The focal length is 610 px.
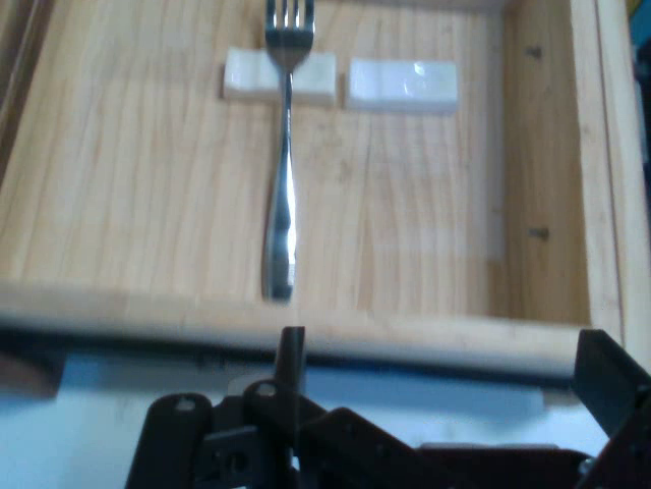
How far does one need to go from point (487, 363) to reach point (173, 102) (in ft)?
0.861

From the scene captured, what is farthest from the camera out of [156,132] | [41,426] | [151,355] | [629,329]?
[156,132]

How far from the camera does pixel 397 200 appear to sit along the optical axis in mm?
398

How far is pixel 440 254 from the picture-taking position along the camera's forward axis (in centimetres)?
38.7

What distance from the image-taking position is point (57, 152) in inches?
15.51

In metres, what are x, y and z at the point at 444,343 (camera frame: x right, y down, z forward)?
(0.055, 0.047, 0.288)

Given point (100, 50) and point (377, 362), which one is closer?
point (377, 362)

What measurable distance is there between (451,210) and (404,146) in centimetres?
5.4

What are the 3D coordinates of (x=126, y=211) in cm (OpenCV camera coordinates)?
(-12.4, -2.0, 38.5)

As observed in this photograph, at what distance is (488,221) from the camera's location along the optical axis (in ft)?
1.299

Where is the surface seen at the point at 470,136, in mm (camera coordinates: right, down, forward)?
(98, -73, 417)

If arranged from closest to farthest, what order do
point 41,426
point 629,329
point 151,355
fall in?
point 629,329 → point 151,355 → point 41,426

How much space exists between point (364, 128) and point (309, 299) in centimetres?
12.4

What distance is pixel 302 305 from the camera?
1.223 ft

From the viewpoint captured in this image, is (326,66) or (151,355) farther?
(326,66)

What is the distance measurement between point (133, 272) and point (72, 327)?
86 mm

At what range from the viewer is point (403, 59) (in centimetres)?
43.6

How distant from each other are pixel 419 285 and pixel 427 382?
60 millimetres

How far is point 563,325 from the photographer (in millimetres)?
312

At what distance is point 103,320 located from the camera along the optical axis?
285 millimetres

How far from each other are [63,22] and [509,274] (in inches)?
13.50

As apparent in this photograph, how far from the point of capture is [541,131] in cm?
37.2

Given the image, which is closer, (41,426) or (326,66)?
(41,426)
